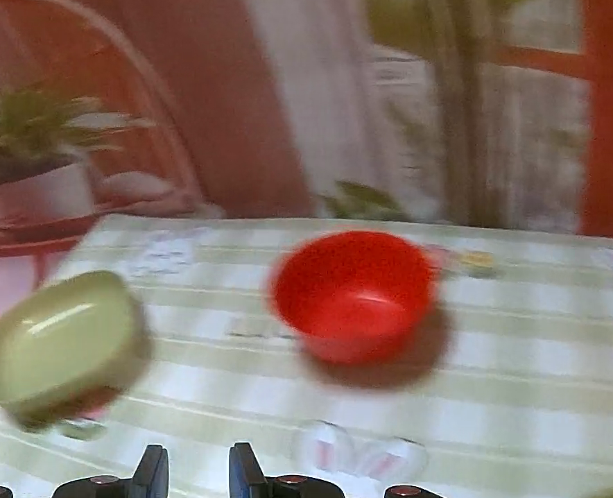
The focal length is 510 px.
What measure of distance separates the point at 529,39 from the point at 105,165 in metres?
0.484

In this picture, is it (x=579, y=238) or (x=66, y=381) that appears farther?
(x=579, y=238)

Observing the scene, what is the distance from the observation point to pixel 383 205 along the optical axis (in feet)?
1.872

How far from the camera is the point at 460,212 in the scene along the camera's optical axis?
0.545 meters

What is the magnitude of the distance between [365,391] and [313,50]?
301 millimetres

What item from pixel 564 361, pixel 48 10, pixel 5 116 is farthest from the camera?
pixel 5 116

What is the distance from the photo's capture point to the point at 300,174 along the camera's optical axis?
1.862ft

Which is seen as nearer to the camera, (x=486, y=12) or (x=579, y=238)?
(x=486, y=12)

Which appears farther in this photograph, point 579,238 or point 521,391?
point 579,238

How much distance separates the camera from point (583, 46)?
0.387 metres

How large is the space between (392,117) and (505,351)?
0.808 ft

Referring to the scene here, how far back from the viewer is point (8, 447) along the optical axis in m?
0.350

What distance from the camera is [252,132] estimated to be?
1.767 ft

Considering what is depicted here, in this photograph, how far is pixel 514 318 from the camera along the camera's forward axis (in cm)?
38.3

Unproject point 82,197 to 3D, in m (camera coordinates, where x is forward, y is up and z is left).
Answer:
(0.634, 0.073, 0.285)

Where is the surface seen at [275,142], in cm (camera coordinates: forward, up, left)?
(54.4, 11.2, 3.0)

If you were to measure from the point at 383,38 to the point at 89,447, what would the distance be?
0.417 metres

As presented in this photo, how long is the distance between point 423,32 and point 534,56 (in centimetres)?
10.0

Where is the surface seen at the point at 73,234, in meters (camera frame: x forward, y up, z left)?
(0.676, 0.026, 0.319)

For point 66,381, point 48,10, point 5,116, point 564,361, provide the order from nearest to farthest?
point 564,361 → point 66,381 → point 48,10 → point 5,116

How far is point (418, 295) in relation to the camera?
1.228ft

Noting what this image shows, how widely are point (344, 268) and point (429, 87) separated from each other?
191 mm

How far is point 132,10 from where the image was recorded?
17.50 inches
